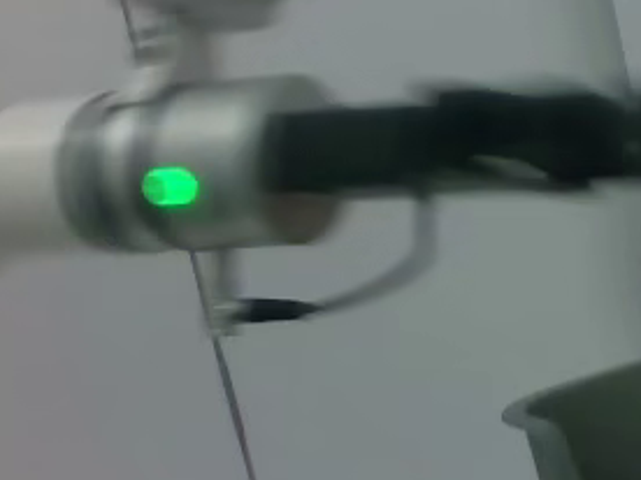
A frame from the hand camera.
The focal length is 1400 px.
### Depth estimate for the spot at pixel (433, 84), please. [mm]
It's about 880 mm away.

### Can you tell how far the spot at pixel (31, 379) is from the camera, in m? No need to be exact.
I'd say 0.83 m.

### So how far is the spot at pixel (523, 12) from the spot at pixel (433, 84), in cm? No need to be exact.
approx 8 cm

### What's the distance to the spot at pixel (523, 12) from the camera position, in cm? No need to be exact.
Roughly 89 cm from the viewpoint.

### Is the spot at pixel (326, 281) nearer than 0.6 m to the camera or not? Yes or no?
no

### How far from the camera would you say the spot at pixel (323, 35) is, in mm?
Maybe 865 mm.

